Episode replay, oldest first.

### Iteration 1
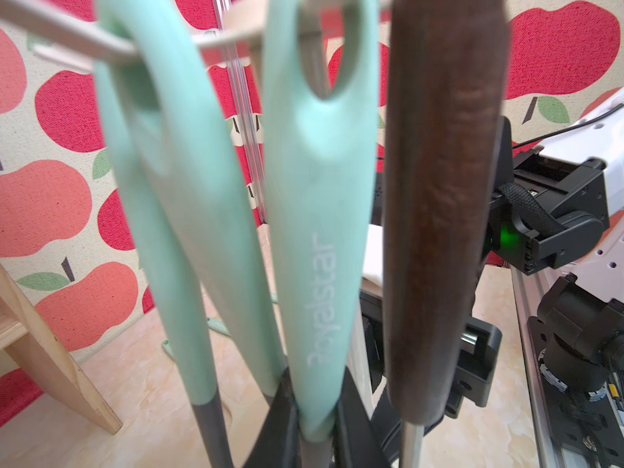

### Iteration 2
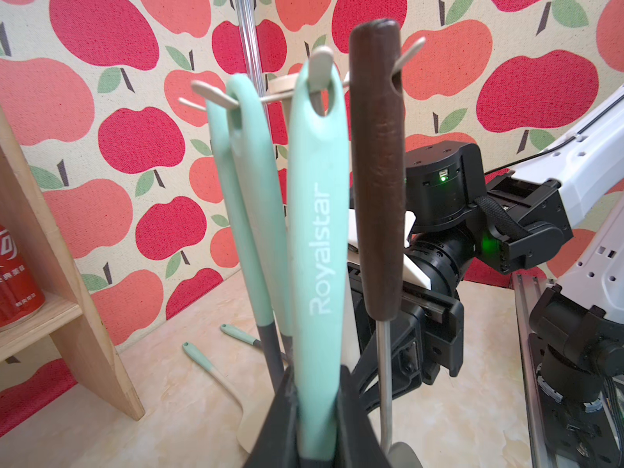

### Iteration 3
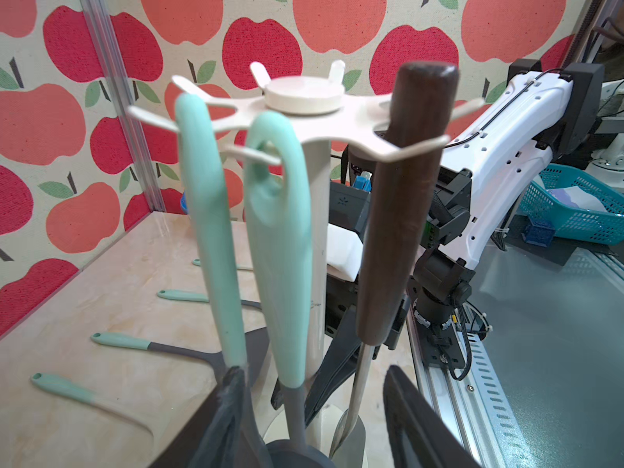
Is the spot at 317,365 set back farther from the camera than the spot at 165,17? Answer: No.
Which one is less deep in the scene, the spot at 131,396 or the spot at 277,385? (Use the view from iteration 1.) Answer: The spot at 277,385.
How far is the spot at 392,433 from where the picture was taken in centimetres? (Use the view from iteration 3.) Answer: 9.0cm.
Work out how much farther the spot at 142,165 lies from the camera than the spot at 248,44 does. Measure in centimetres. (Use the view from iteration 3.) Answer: 17.9cm.
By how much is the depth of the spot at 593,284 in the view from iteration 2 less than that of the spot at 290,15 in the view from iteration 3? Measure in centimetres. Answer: 23.5cm.
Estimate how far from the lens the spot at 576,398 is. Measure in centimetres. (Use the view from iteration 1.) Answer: 33.7cm.
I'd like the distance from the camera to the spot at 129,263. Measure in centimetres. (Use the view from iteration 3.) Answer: 61.3cm.
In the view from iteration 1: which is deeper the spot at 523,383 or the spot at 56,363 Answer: The spot at 523,383.
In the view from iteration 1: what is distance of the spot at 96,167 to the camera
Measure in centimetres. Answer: 51.4cm.
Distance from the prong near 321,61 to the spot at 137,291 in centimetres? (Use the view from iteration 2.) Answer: 71.1cm.
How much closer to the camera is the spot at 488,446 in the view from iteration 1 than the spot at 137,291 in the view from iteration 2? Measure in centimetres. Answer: 29.6cm.
